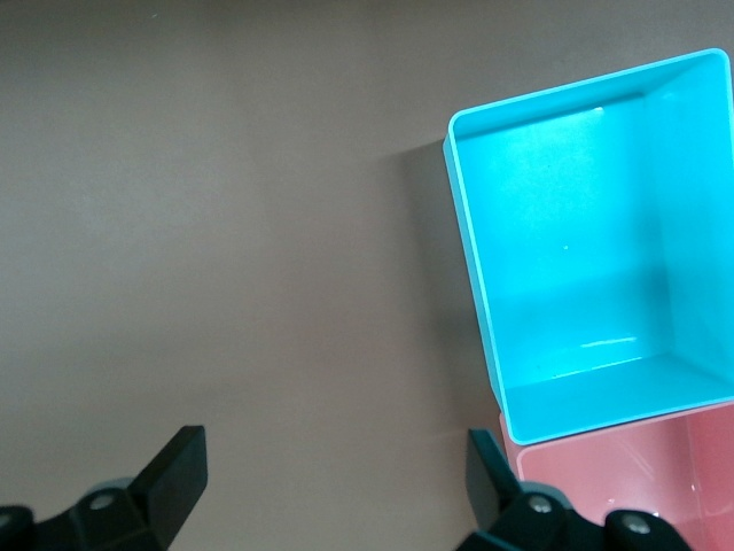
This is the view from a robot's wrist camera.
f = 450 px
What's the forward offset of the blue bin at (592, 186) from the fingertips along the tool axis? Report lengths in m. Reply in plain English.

For the fingertips to be even with the blue bin at (592, 186), the arm must advance 0.338 m.

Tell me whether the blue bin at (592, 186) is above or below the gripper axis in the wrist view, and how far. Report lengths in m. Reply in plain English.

Measured in the wrist cam image, the blue bin at (592, 186)'s vertical distance from the end effector's aim line is 0.122 m up.

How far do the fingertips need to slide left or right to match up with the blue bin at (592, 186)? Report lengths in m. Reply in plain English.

Compared with the fingertips, the blue bin at (592, 186) sits off to the side by 0.260 m right.

